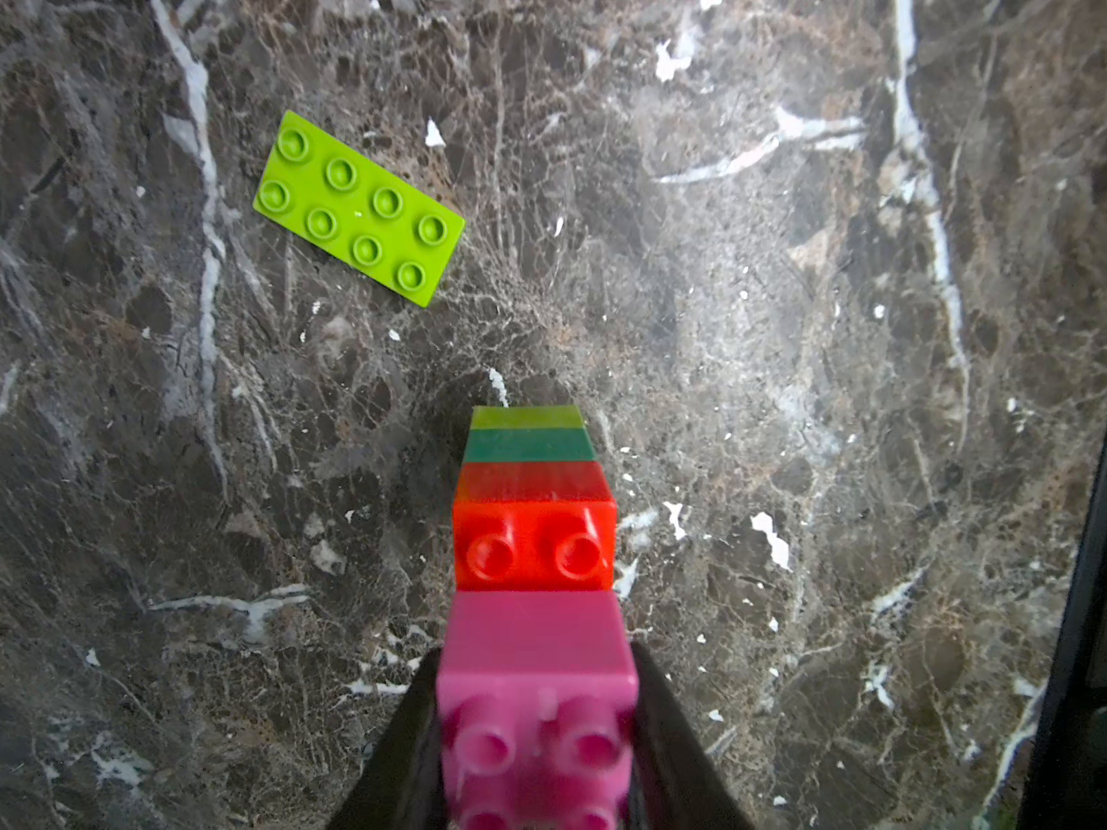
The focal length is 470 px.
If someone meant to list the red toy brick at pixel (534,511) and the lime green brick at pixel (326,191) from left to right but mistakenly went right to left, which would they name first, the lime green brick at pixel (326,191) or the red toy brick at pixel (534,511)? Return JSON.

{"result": "the red toy brick"}

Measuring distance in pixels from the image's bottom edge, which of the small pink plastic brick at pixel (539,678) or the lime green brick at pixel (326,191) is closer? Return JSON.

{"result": "the small pink plastic brick"}

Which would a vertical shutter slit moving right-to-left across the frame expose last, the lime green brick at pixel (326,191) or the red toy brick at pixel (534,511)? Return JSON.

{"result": "the lime green brick"}

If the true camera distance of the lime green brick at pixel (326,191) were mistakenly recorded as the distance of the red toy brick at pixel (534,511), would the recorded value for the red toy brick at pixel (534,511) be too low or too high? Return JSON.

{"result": "too high"}

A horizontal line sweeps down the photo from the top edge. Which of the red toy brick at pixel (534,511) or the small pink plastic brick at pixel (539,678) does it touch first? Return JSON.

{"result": "the red toy brick"}

